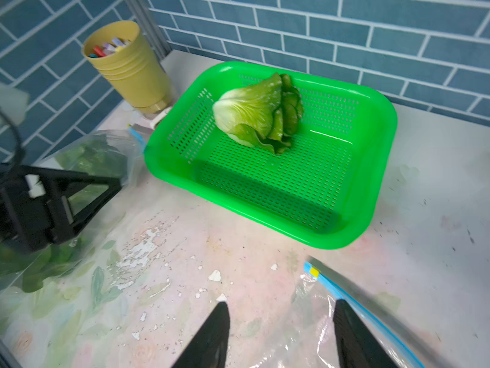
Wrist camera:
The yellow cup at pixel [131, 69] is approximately ten centimetres in width.
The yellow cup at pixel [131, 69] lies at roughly forty-one centimetres from the camera.
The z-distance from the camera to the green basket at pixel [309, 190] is thirty-nine centimetres.
